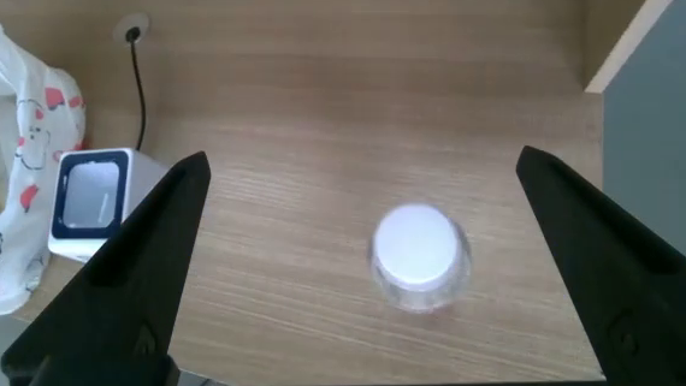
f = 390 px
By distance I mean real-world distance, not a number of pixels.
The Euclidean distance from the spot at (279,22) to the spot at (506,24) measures 258mm.
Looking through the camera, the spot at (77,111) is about 476mm away.
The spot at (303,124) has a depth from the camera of 418mm.
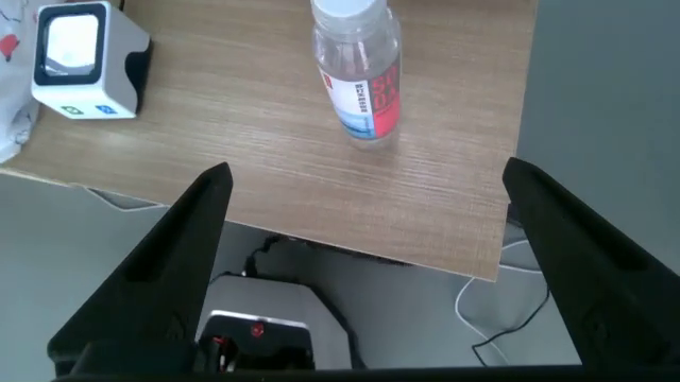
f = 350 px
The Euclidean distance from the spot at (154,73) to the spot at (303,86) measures 181mm.
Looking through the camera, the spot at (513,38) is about 350mm away.
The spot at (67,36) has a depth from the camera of 360mm.
